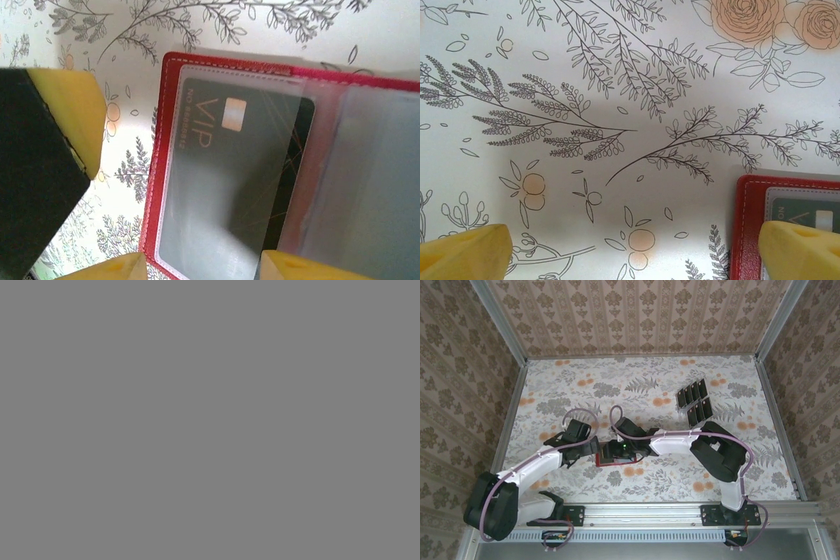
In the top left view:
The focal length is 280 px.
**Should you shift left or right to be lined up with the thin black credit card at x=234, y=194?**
right

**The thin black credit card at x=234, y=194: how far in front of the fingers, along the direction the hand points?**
1.0 inches

